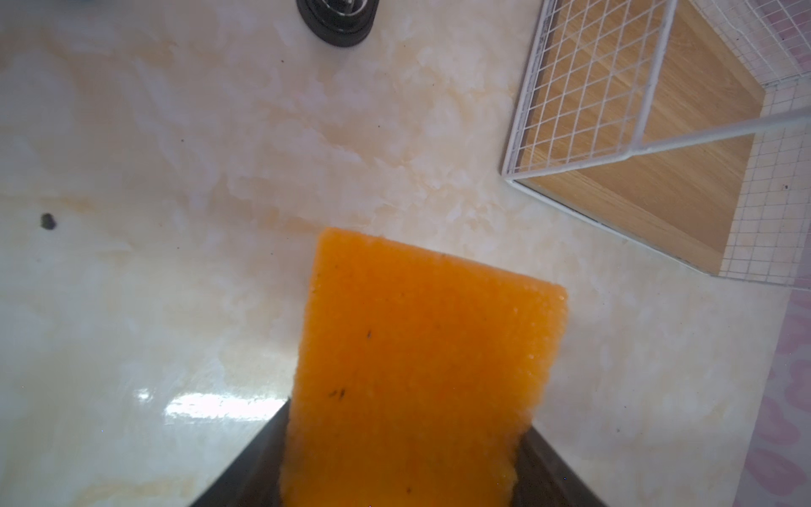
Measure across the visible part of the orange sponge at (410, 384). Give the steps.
True size ≈ 6.2 cm
Edge pixels: (297, 365), (533, 406)
Apparent size = √((533 − 297)² + (406 − 365)²) = 240 px
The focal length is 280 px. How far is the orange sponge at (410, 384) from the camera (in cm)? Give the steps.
Distance = focal length × true size ÷ apparent size = 280 × 6.2 ÷ 240 = 7.2 cm
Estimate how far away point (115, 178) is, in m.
0.128
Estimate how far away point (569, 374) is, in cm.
25.1
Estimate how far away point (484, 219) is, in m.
0.202
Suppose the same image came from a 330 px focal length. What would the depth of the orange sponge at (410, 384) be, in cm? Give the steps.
Distance = focal length × true size ÷ apparent size = 330 × 6.2 ÷ 240 = 8.5 cm
